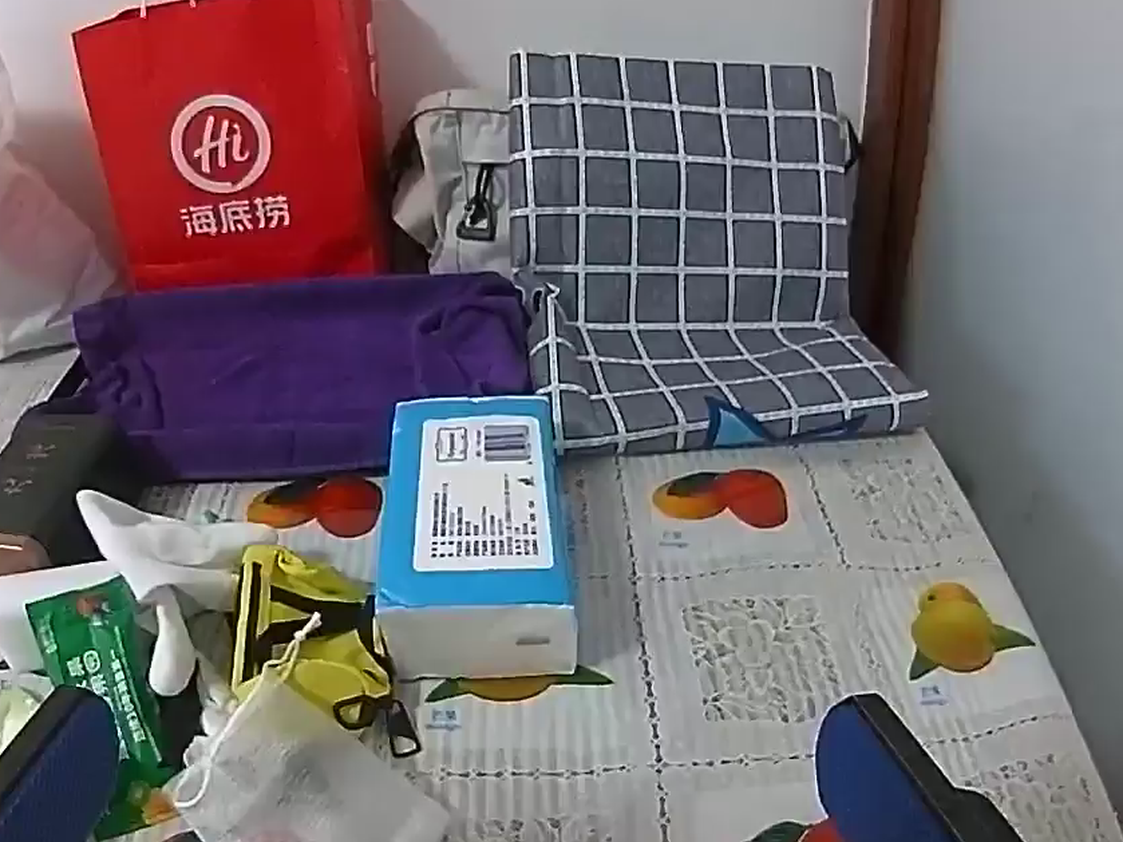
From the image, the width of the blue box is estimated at 89 millimetres.
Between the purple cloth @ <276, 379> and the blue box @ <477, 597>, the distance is 310 millimetres.
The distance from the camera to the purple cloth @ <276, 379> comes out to 605 millimetres.
